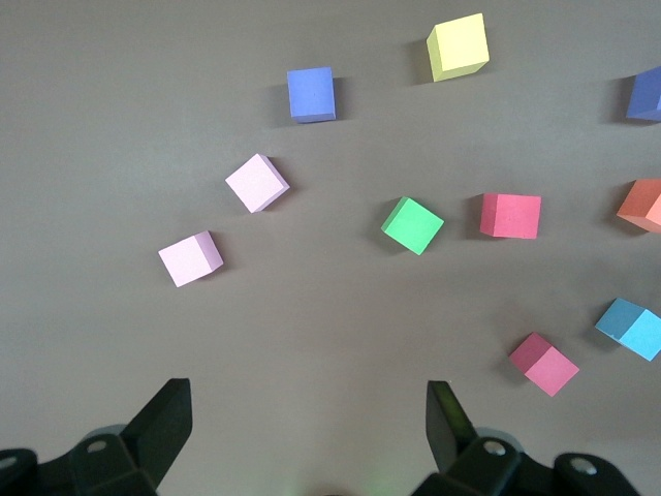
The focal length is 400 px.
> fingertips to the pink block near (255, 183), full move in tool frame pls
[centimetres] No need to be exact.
10 centimetres to the left / 12 centimetres up / 41 centimetres forward.
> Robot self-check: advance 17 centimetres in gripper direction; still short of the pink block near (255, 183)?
Yes.
